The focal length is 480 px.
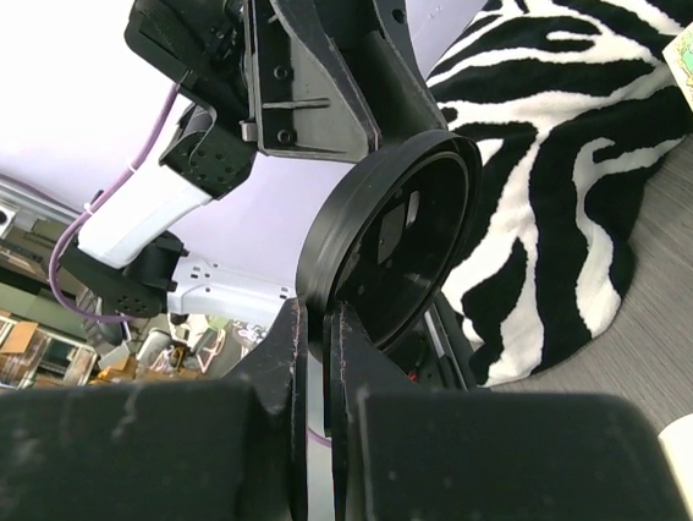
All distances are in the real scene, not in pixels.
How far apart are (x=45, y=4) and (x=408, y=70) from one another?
2.121 ft

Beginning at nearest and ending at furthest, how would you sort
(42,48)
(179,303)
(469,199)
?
1. (469,199)
2. (179,303)
3. (42,48)

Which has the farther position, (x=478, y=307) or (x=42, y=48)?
(x=42, y=48)

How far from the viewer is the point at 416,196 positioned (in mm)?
180

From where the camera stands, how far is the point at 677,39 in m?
0.383

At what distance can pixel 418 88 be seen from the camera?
0.654 ft

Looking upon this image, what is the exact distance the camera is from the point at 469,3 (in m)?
0.674

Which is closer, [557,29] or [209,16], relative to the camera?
[209,16]

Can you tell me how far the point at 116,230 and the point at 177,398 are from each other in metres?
0.463

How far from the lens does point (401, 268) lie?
197 millimetres

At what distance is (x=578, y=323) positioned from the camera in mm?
456

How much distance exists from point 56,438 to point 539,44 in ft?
1.678

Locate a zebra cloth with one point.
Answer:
[577, 119]

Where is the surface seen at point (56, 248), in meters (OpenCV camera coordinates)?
(-0.298, -0.012, 0.482)

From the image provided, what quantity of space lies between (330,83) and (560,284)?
34.6 centimetres

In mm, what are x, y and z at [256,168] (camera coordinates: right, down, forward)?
(-150, -153, 786)

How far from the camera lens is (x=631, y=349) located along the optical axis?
1.395ft

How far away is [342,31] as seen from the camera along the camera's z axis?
0.748 ft
